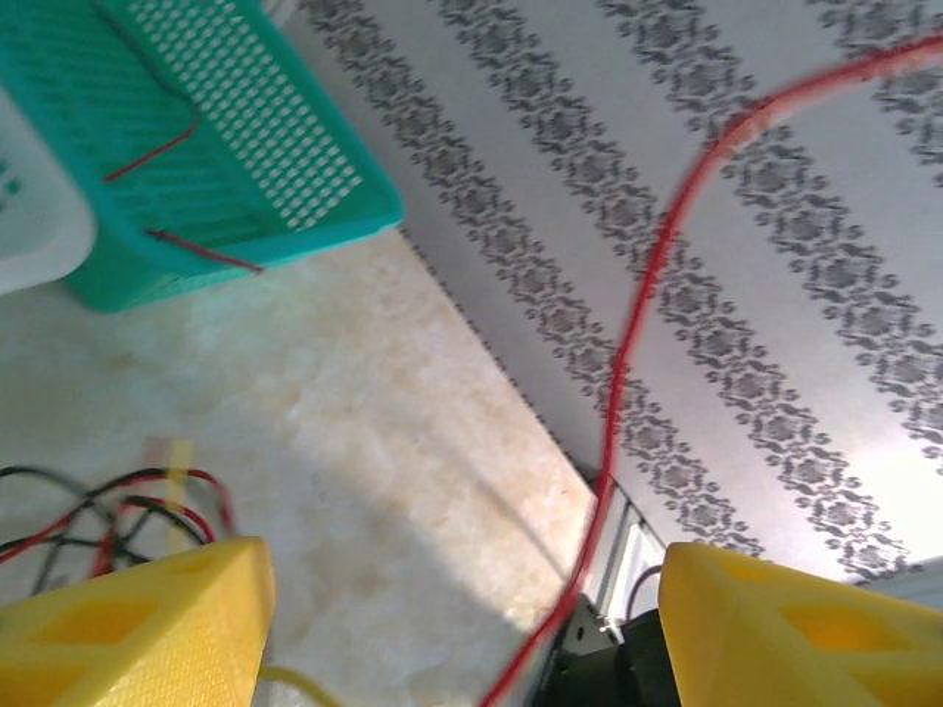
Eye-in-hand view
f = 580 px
**how do i move the hand so it points straight at the white basket at (47, 220), left/right and up/down**
Left by 18.2 cm and up by 1.6 cm

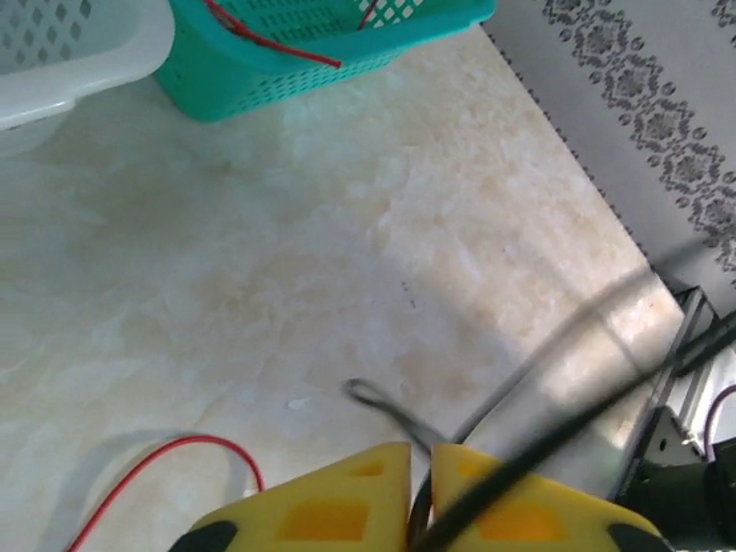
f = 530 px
**how do i move the hand so it points straight at the teal basket at (306, 1), left/right and up/down**
Left by 9.5 cm and up by 8.9 cm

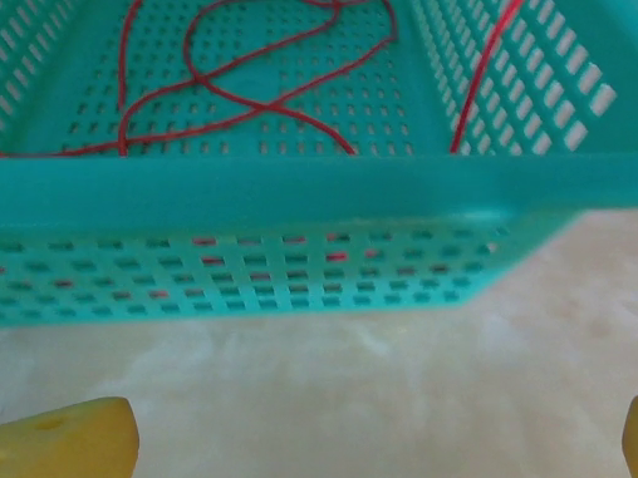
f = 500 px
**how do i move the hand so it points straight at the teal basket at (255, 218), left/right and up/down**
Left by 2.1 cm and up by 3.9 cm

